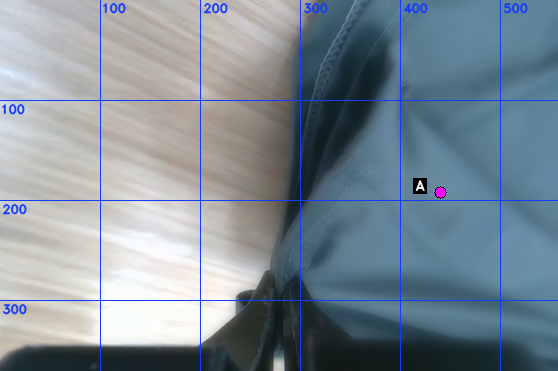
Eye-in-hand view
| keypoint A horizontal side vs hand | Right. |
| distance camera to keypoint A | 19.4 cm. |
